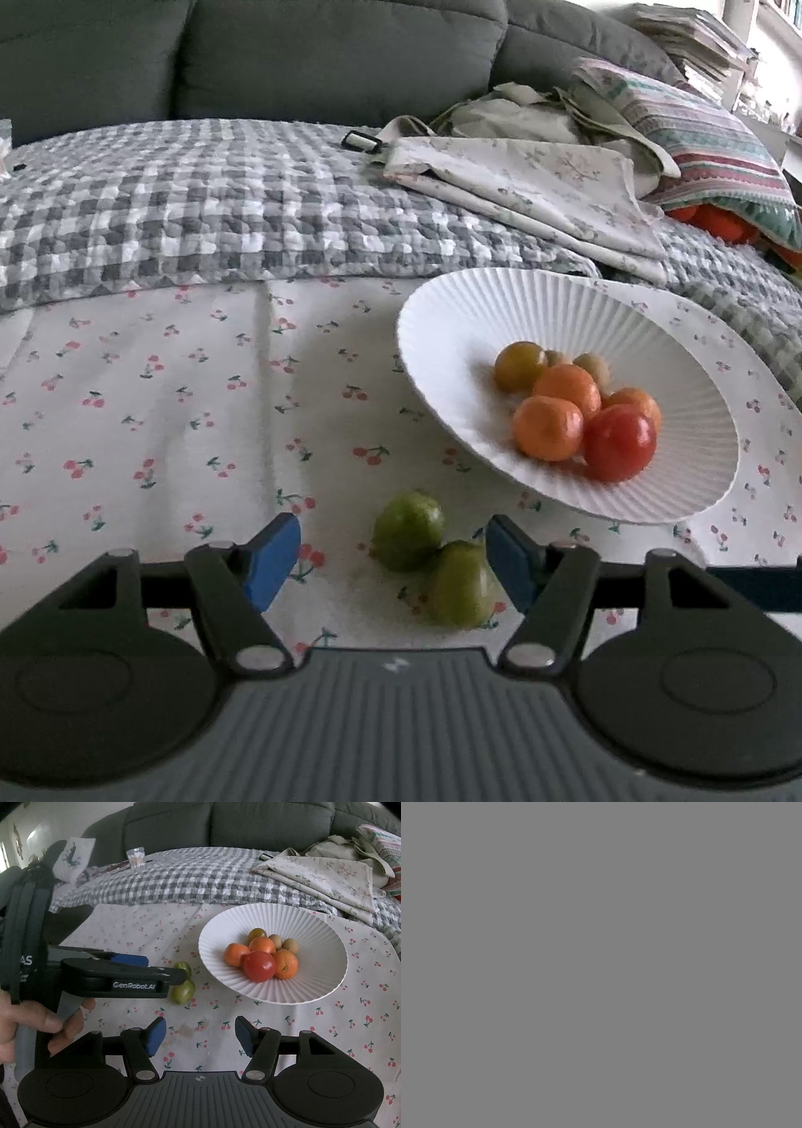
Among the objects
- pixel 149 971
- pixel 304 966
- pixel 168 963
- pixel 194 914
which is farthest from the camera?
pixel 194 914

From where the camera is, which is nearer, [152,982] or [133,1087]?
[133,1087]

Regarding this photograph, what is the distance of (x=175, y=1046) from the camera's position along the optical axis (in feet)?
0.657

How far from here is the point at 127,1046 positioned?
0.074 metres

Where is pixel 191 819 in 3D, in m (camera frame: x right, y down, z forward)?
(-0.051, -0.803, 0.720)

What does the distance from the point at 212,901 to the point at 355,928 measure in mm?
315

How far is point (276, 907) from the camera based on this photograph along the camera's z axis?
0.993 ft

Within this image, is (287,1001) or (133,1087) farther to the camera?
(287,1001)

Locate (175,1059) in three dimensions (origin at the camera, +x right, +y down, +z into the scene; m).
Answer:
(-0.028, 0.092, 0.188)

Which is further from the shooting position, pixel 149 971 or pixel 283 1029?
pixel 283 1029

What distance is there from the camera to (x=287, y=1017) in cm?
20.1

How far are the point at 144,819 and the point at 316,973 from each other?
1213mm

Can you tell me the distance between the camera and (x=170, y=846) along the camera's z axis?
0.823 meters

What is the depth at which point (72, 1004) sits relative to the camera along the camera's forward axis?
0.124m

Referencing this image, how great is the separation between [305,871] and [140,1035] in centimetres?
51.5

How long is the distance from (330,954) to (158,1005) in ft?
0.830

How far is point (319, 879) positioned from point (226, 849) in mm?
486

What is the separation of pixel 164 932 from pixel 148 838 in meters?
0.890

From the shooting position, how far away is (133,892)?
481 mm

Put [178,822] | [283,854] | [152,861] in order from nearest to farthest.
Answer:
[283,854] → [152,861] → [178,822]

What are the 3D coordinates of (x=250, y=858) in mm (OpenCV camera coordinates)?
(172, -404, 542)

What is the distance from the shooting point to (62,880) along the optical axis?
3.318 ft

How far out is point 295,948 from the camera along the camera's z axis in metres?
0.249
